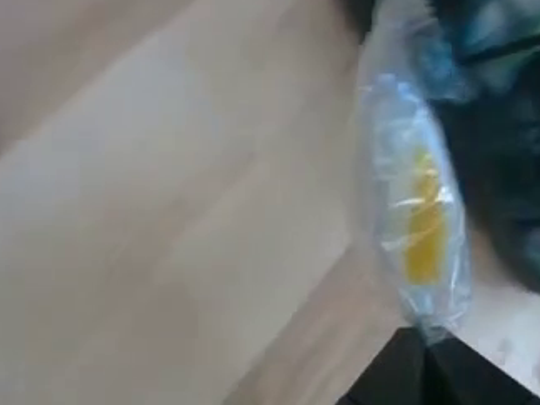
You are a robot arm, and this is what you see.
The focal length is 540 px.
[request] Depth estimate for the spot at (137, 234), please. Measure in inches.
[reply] approximately 6.0 inches
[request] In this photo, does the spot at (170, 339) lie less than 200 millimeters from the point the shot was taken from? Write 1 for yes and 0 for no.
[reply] 1
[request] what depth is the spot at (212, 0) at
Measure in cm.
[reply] approximately 16.1 centimeters
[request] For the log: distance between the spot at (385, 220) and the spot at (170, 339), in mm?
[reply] approximately 82 millimeters
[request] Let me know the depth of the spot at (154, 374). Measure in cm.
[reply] approximately 15.4 centimeters
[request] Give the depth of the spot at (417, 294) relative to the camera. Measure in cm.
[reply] approximately 10.2 centimeters
